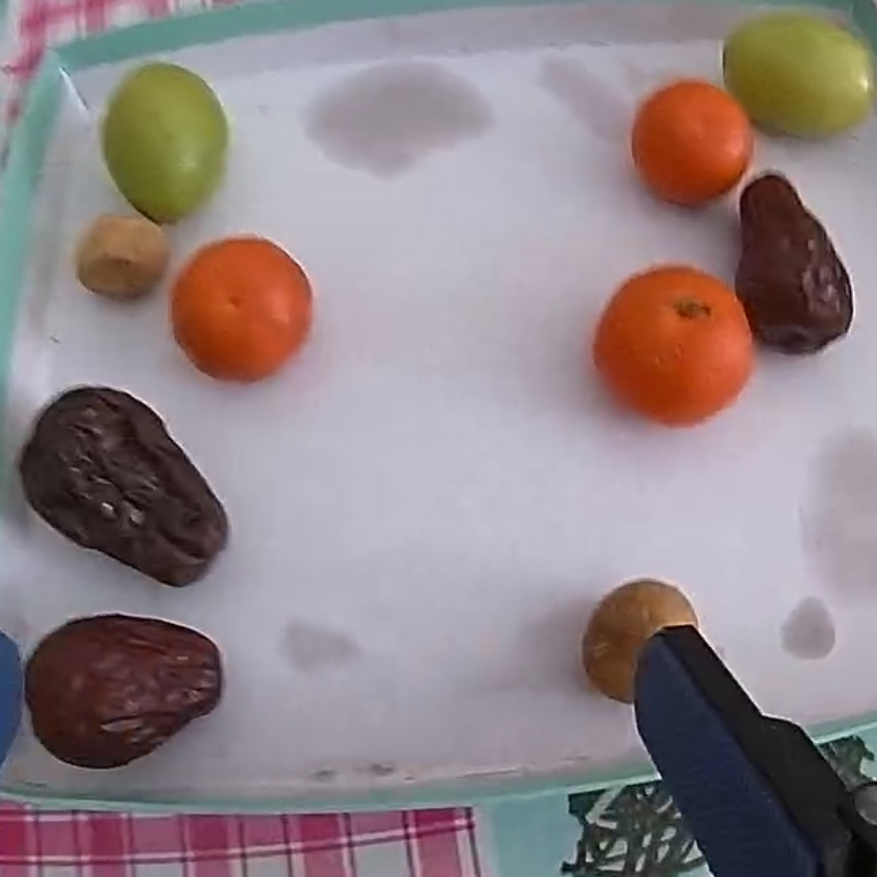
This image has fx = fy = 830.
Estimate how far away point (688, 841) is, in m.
0.157
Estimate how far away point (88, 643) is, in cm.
17.1
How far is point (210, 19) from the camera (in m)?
0.252
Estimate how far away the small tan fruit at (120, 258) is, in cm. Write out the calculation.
True span ≈ 2.4 cm
Edges: (107, 298), (134, 218)
Span in pixels = √((134 − 107)² + (298 − 218)²) = 84 px
Distance from the camera = focal length × true span / span in pixels = 830 × 2.4 / 84 = 23.7 cm
